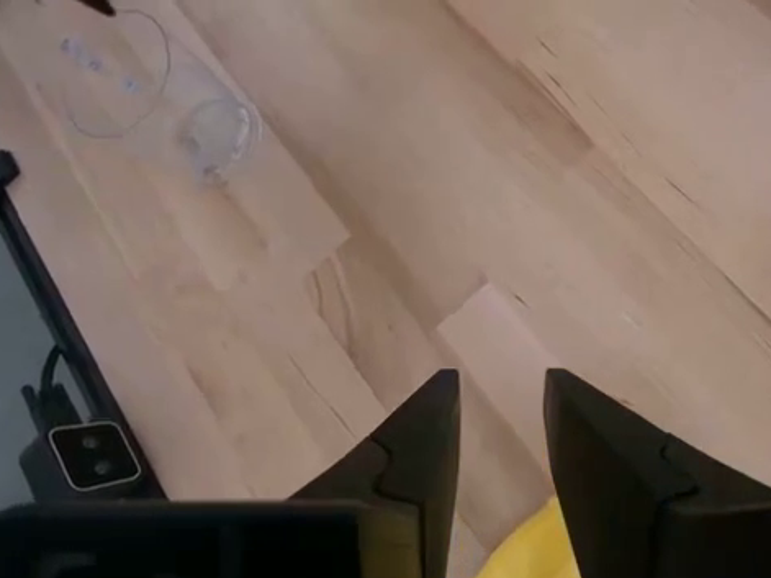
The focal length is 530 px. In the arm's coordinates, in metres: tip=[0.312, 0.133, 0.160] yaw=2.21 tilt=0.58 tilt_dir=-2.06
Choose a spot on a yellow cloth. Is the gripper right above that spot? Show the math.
Yellow cloth: pixel (531, 564)
Spot straight below the gripper: (573, 386)
Error right in the image ≈ -0.020 m
Error up in the image ≈ -0.082 m
Image right, in the arm's axes = (cos(yaw), sin(yaw)) = (cos(2.21), sin(2.21)) = (-0.597, 0.803)
Image up, in the arm's axes = (-sin(yaw), cos(yaw)) = (-0.803, -0.597)
Move = error right · image right + error up · image up = -0.020 · (-0.597, 0.803) + (-0.082) · (-0.803, -0.597) = (0.078, 0.033) m
New position = tip + move = (0.312, 0.133) + (0.078, 0.033) = (0.390, 0.166) m
Length of the move = √(0.078² + 0.033²) = 0.085 m
Lined up (within 0.02 m)? 0.085 ≥ 0.02, so no
